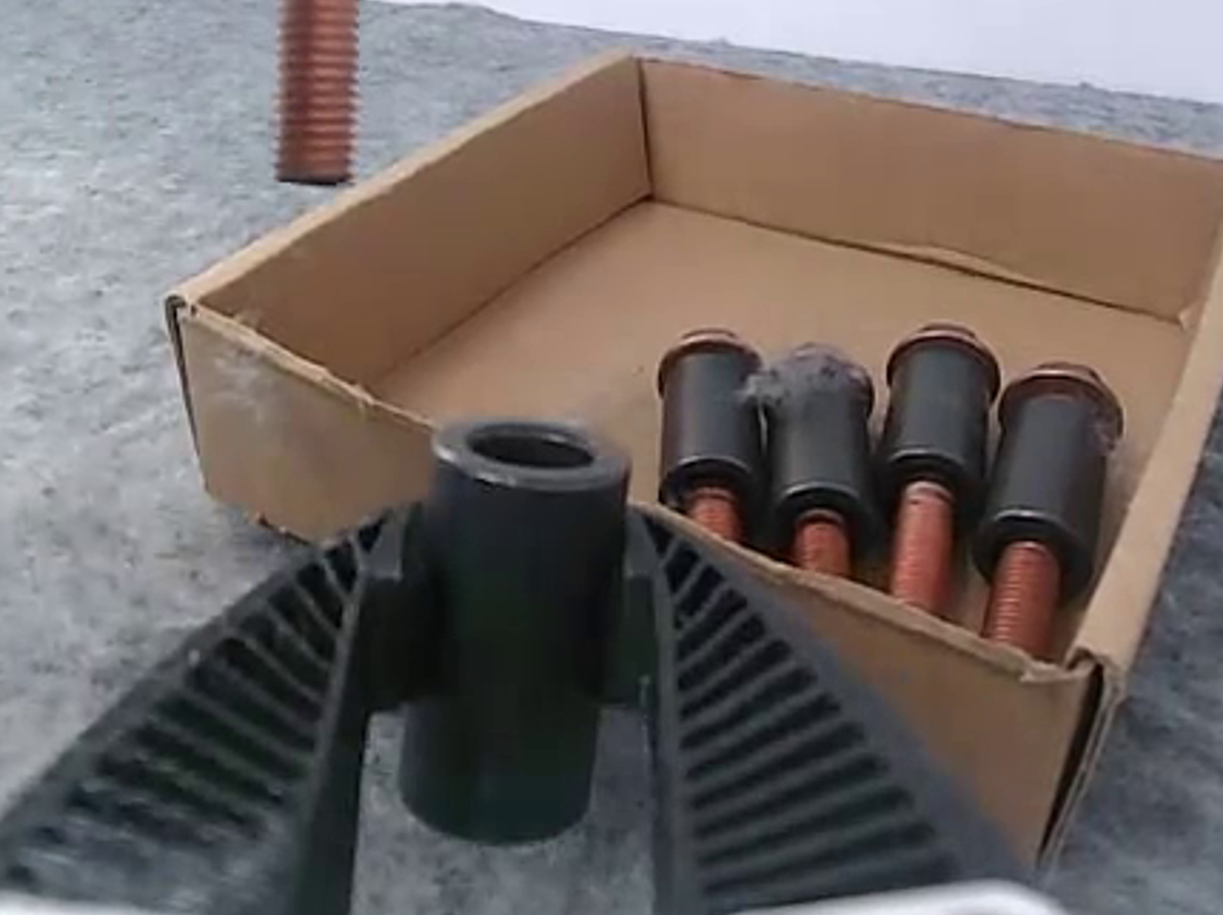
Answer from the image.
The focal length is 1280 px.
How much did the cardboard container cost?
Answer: I can't tell its price from a photo.
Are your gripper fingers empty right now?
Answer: No, they're holding something.
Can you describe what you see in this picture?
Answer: My gripper is holding a black hollow cylinder in front of an open cardboard box that contains four copper-coloured bolts fitted with black sleeves, with another threaded copper-coloured rod standing outside it on a grey surface.
I'd like to know the width of the sleeve near [511, 674]. (in mm) A rough figure will do. Write numbers in words.
Answer: sixteen millimetres
Length of the sleeve near [511, 674] (longest side)? (in mm) A rough figure will do. Write numbers in words.
Answer: thirty-seven millimetres
